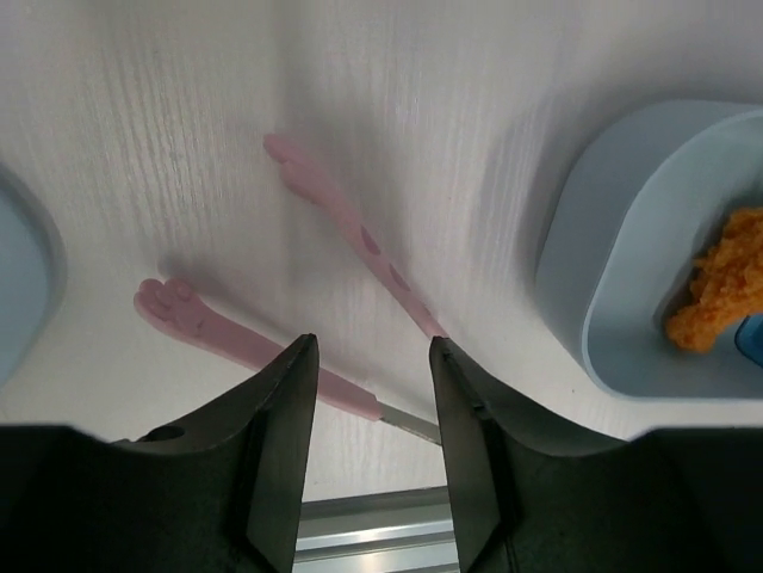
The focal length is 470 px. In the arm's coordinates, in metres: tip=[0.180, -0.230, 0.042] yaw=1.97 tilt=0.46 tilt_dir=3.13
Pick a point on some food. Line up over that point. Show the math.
Food: at (727, 287)
Spot straight below the gripper: (361, 305)
Offset right in the image ≈ 0.136 m
Offset up in the image ≈ 0.009 m
Image right, in the arm's axes = (cos(yaw), sin(yaw)) = (cos(1.97), sin(1.97)) = (-0.389, 0.921)
Image up, in the arm's axes = (-sin(yaw), cos(yaw)) = (-0.921, -0.389)
Move = offset right × image right + offset up × image up = 0.136 × (-0.389, 0.921) + 0.009 × (-0.921, -0.389) = (-0.061, 0.122) m
Target = tip + move = (0.180, -0.230) + (-0.061, 0.122) = (0.119, -0.108) m
Distance to move = √((-0.061)² + 0.122²) = 0.136 m
Lined up before the move (within 0.02 m)? 0.136 ≥ 0.02, so no
